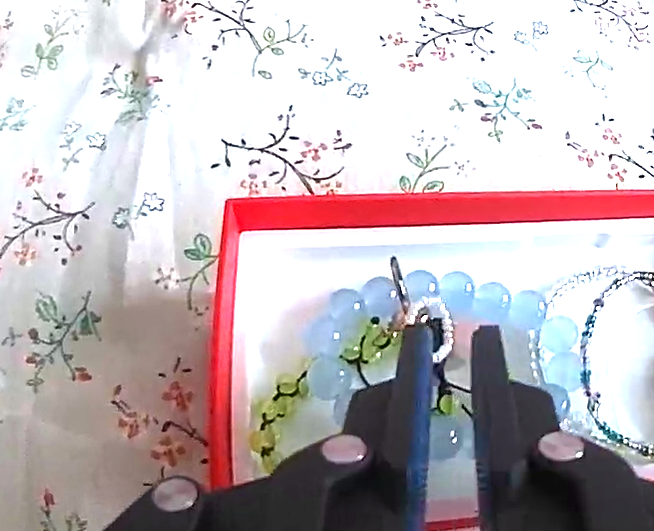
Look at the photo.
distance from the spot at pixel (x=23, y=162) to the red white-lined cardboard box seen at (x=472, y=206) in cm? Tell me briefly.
Best guess: 19.7 centimeters.
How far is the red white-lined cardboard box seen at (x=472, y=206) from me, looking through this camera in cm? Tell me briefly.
I'd estimate 15.7 centimeters.
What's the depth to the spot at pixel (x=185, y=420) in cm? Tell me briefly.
About 17.3 centimeters.
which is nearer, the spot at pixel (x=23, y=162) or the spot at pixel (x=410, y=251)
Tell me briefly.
The spot at pixel (x=410, y=251), it seems.
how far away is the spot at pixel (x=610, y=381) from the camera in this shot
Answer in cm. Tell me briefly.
Maybe 14.4 centimeters.
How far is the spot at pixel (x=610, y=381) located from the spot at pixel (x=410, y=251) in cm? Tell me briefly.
It comes to 7.2 centimeters.
